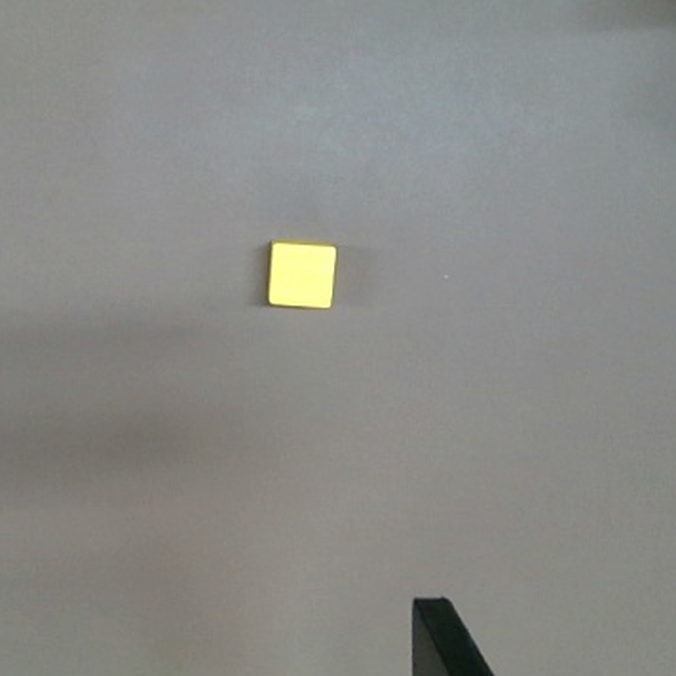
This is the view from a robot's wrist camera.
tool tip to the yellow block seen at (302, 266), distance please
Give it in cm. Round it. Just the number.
45
